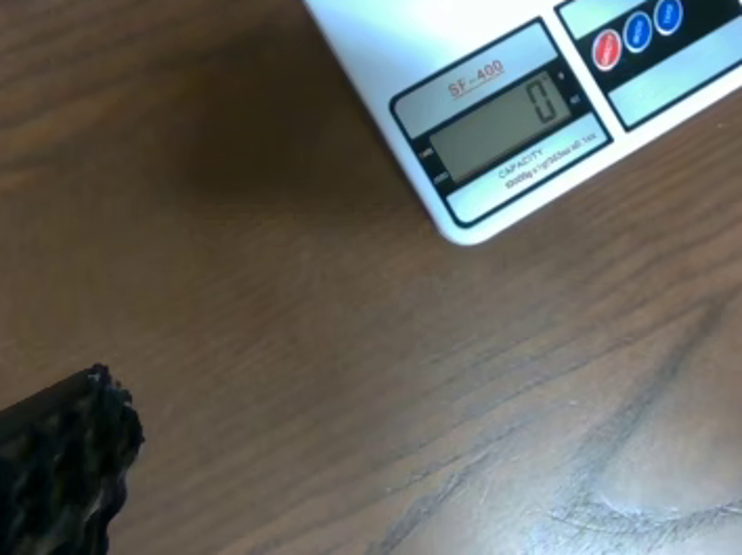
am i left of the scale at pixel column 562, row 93 Yep
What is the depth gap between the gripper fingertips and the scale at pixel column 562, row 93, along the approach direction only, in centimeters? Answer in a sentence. Only counting the approach direction, the scale at pixel column 562, row 93 is forward of the fingertip plane by 17.4 cm.
